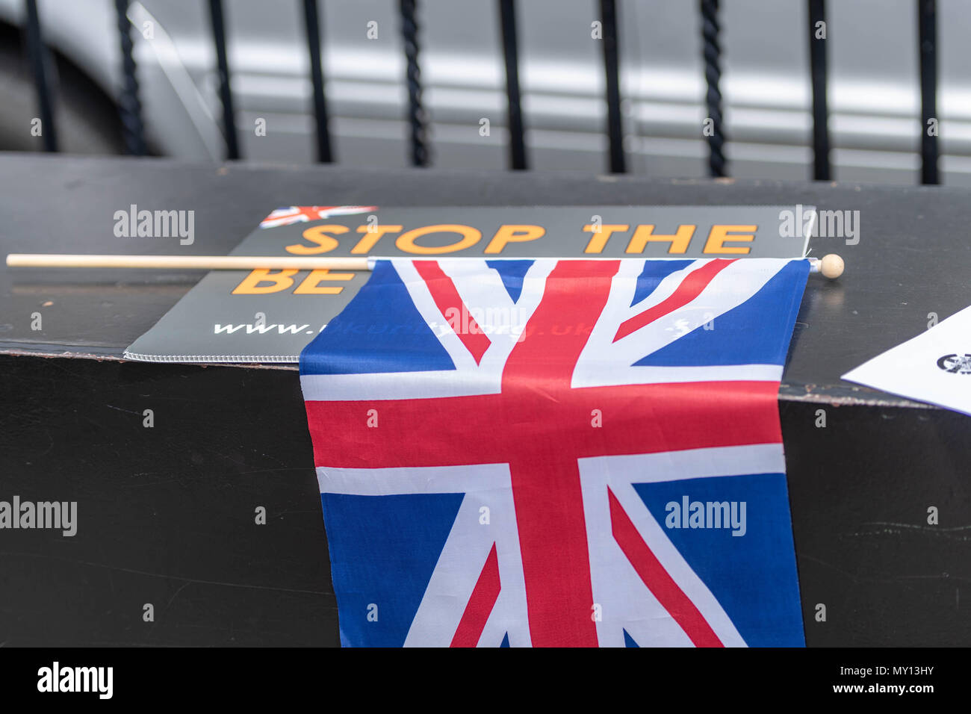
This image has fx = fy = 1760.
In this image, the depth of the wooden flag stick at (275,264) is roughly 125.8 cm.
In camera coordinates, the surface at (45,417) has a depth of 118.8 cm.
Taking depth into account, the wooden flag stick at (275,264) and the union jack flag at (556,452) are 29.5 cm apart.
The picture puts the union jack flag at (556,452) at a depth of 107.4 cm.
